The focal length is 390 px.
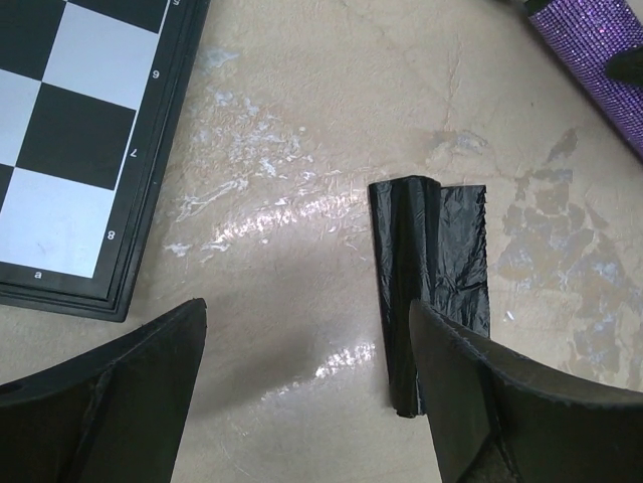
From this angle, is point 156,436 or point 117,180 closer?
point 156,436

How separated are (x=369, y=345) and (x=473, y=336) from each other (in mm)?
106

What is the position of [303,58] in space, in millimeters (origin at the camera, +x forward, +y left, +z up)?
(208, 13, 99)

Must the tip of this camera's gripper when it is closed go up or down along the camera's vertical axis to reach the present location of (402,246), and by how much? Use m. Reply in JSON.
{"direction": "up", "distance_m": 0.024}

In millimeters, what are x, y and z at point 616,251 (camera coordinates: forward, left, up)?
(265, -197, -4)

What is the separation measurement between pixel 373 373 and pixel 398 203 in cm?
9.1

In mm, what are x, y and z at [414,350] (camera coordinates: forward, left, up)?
(140, -31, -38)

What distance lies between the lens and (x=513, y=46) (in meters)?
0.251

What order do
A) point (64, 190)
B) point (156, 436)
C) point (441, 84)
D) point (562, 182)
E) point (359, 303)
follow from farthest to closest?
point (562, 182) → point (441, 84) → point (359, 303) → point (64, 190) → point (156, 436)

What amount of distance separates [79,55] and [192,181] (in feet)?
0.215

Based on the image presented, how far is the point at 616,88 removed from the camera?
9.22 inches

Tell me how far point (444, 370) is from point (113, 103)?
0.160m

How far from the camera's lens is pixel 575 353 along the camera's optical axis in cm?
24.8

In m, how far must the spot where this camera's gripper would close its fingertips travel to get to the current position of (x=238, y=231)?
0.064

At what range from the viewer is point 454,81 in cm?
23.5

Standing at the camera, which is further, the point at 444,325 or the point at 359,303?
the point at 359,303

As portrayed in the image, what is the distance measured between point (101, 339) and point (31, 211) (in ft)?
0.197

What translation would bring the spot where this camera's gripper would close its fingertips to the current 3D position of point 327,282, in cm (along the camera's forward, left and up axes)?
(5.4, -0.8, 0.5)

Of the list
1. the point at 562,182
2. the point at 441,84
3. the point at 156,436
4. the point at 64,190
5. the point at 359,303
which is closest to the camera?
the point at 156,436

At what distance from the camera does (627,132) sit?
0.258 m

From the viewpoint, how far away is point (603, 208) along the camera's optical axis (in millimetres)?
264

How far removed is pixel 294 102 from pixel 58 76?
103 mm

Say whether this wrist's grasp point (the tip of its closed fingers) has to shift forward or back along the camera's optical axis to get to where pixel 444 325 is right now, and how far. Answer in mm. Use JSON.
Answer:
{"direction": "back", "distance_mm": 36}

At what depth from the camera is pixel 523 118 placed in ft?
0.816

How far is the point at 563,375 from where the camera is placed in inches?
3.19

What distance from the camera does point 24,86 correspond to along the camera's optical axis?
0.492 feet

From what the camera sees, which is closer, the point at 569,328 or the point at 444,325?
the point at 444,325
